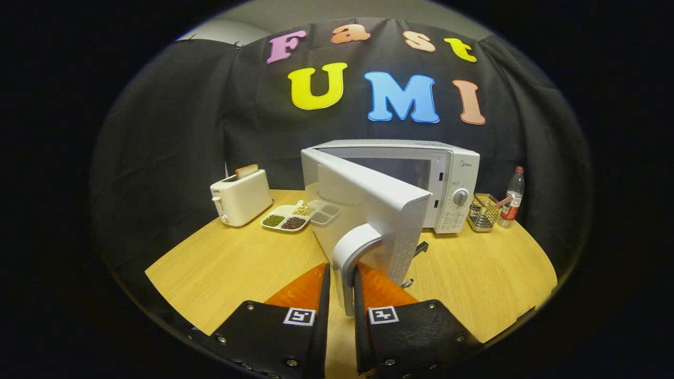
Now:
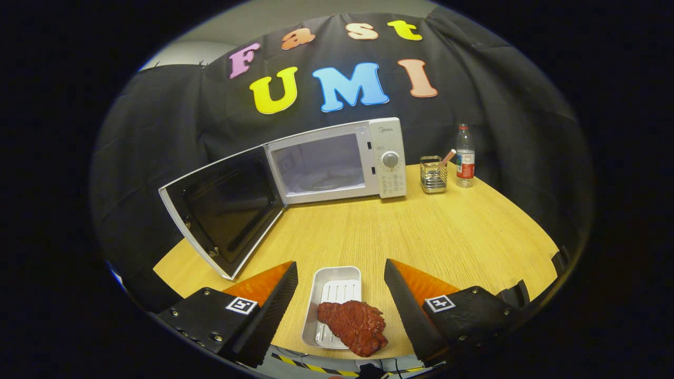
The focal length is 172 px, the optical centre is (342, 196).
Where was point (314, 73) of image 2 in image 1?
[366, 75]
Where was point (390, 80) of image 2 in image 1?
[443, 99]
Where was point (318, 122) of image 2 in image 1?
[362, 130]
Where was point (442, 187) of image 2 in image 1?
[489, 227]
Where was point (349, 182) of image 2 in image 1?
hidden
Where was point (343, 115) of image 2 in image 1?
[390, 128]
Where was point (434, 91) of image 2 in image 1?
[482, 119]
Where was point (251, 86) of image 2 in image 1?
[290, 75]
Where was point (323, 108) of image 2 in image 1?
[370, 116]
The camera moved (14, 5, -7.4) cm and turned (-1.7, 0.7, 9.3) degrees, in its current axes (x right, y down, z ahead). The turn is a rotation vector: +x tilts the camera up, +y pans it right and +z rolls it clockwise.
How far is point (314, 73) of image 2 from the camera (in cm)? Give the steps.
Same point in image 1: (366, 75)
Lens distortion: too large to triangulate
Estimated depth ~ 66.6 cm
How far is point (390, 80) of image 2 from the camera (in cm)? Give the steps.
Same point in image 1: (443, 99)
Lens distortion: too large to triangulate
Estimated depth ~ 63.2 cm
